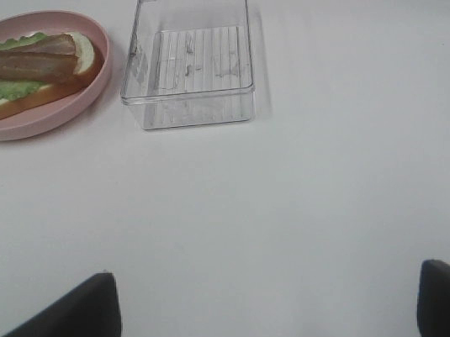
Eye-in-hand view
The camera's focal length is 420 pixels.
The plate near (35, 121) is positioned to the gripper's left.
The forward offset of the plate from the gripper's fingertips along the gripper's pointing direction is 32.8 cm.
